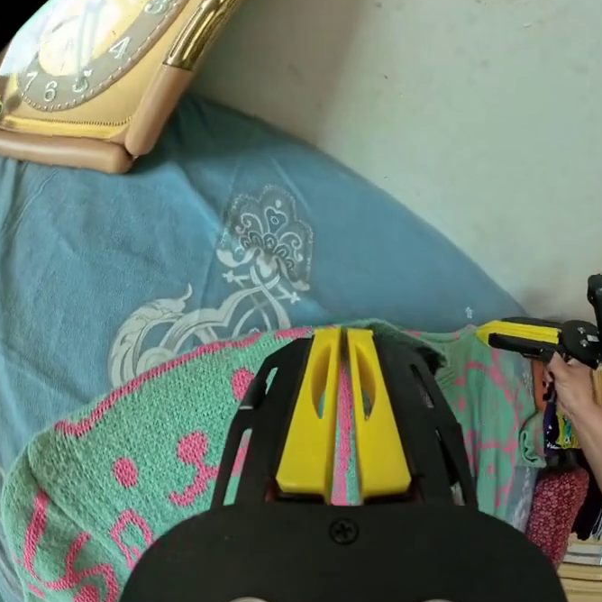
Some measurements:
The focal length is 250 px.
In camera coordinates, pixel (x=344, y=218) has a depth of 36 centimetres.
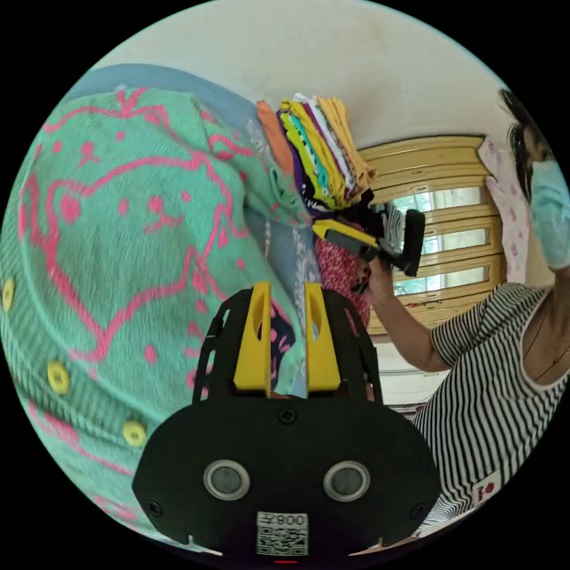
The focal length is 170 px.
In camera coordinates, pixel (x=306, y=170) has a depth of 44 centimetres.
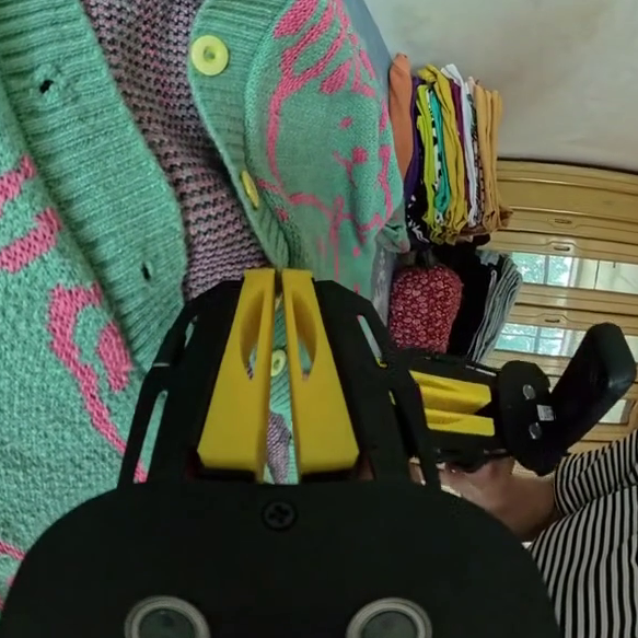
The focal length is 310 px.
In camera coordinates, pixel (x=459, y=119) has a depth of 60 centimetres.
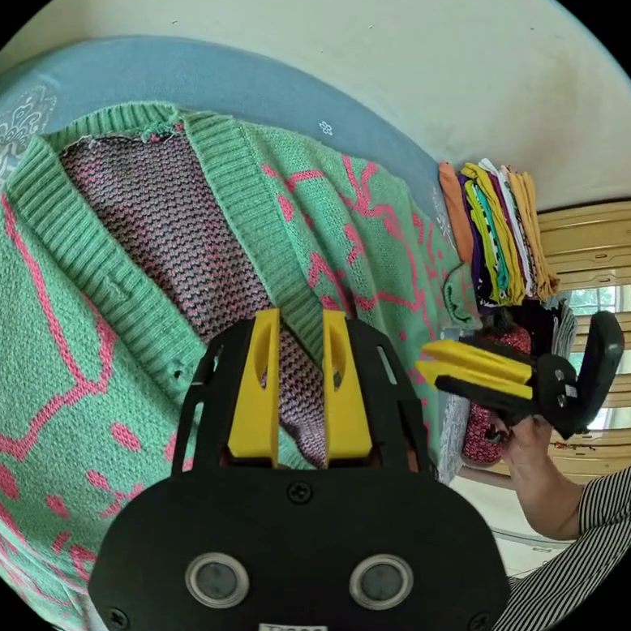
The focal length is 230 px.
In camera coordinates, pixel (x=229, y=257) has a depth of 18 centimetres.
